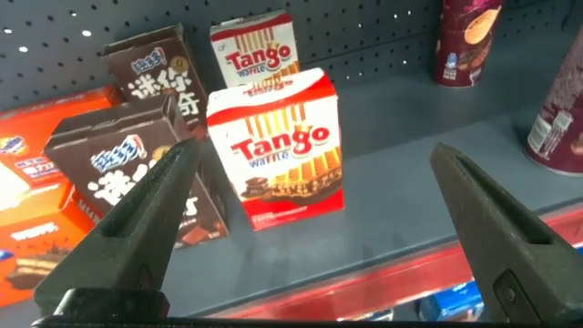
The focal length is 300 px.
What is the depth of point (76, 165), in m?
0.217
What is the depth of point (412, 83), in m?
0.457
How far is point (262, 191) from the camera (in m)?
0.270
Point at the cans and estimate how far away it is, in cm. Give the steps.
Position in the image: (465, 41)
Opposite edges: (439, 39), (490, 45)
Apparent size = √((490 - 439)² + (45 - 39)²) = 51 px
True size ≈ 6.7 cm
Distance = focal length × true size / apparent size = 300 × 6.7 / 51 = 39.4 cm
